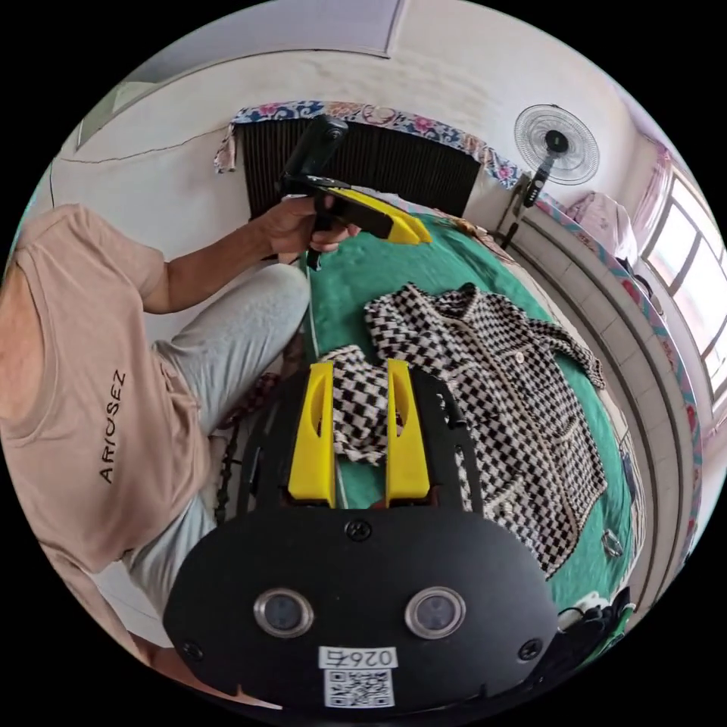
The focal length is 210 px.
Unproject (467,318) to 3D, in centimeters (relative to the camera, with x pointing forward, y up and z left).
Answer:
(43.9, 11.1, -23.0)

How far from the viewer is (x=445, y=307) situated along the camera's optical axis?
0.45 m

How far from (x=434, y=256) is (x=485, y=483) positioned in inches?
25.97

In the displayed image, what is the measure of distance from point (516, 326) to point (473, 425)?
31.2cm

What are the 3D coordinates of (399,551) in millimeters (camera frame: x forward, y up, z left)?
(40, -44, -8)

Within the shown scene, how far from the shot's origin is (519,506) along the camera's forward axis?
0.24 metres

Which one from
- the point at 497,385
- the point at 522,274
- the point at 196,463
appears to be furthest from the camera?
the point at 522,274

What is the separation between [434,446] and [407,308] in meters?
0.38

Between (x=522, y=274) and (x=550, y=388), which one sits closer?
(x=550, y=388)

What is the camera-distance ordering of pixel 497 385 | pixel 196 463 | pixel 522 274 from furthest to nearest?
pixel 522 274
pixel 497 385
pixel 196 463

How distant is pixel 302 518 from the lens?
4.7 cm

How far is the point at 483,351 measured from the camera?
39.0 centimetres

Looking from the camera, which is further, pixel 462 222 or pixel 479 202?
pixel 479 202

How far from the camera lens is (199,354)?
29.7 cm

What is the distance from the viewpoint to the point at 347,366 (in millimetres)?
296

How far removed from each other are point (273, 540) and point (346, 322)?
0.38m

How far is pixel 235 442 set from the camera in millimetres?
402

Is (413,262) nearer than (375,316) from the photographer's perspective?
No

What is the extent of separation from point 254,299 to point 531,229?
69.13 inches

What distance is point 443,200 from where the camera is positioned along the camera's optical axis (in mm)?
996

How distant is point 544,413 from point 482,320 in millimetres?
252

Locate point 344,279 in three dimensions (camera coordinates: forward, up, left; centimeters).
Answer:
(47.1, 20.8, 4.8)

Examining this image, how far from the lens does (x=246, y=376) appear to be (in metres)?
0.35
